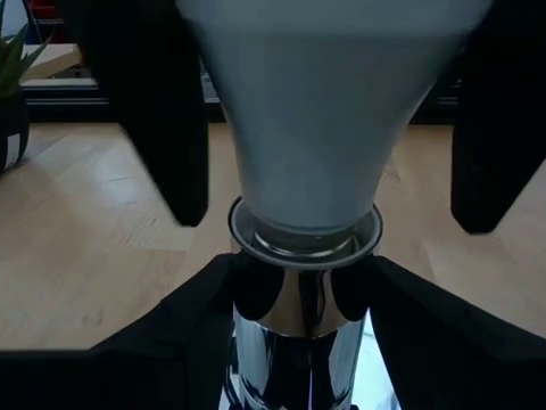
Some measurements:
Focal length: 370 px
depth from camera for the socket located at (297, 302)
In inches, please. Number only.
3.3
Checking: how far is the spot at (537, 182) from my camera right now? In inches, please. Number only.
10.1
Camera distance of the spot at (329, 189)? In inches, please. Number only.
2.8
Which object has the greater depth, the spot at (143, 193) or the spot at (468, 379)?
spot at (143, 193)
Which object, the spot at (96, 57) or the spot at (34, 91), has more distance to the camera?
spot at (34, 91)
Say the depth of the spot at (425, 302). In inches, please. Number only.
3.0
